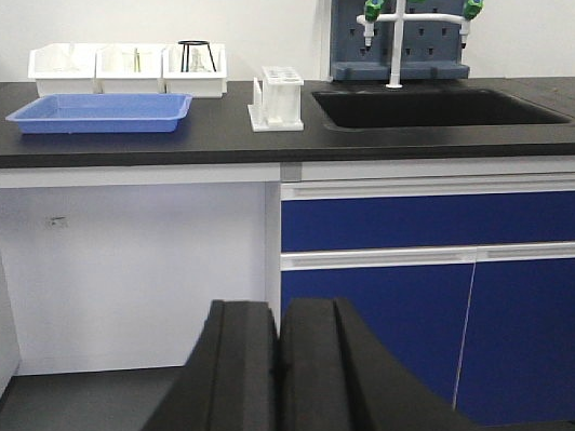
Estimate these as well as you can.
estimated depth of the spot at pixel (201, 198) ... 1339 millimetres.
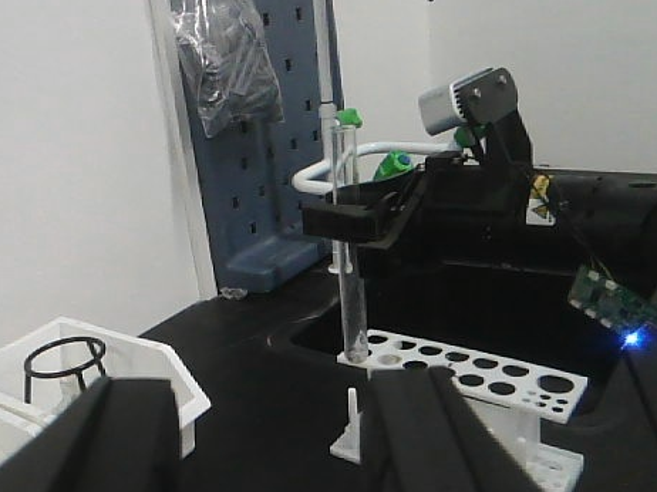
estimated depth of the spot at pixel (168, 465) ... 108 millimetres.
